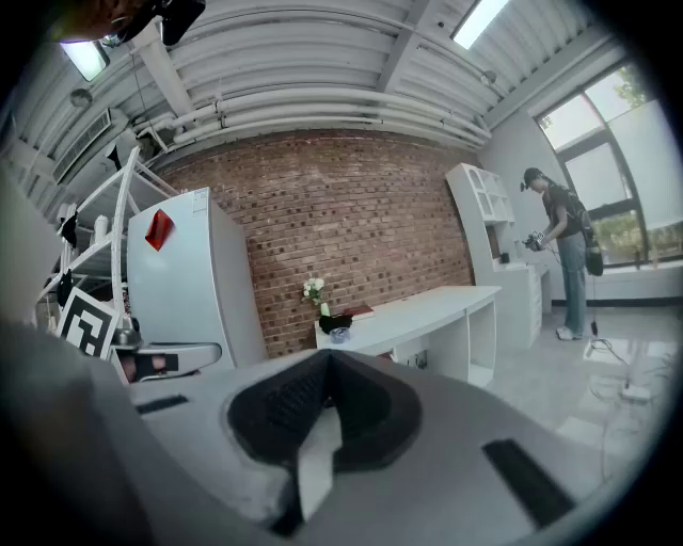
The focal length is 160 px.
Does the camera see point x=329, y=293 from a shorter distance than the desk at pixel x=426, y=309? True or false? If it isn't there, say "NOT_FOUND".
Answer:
False.
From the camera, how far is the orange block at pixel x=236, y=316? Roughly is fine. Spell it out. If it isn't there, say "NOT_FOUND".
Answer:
NOT_FOUND
